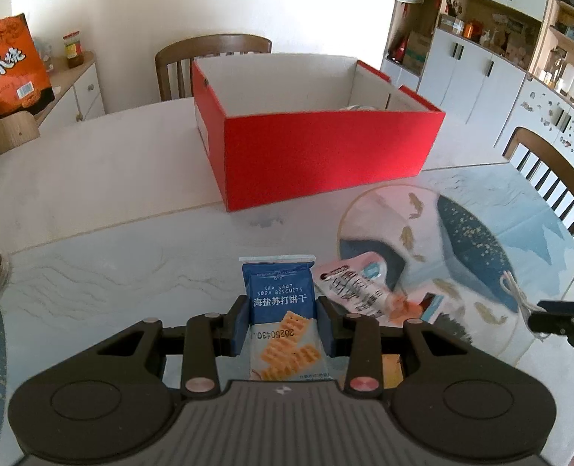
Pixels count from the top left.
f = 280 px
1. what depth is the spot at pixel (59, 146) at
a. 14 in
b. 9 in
a
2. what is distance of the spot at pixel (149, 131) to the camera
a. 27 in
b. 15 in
b
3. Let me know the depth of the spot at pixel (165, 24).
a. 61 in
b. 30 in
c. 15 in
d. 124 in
b
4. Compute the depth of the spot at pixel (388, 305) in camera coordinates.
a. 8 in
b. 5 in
a
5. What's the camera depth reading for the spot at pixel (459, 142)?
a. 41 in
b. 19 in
b
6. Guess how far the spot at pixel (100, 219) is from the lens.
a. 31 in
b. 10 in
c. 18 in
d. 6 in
b
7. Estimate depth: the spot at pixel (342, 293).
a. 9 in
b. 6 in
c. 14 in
a
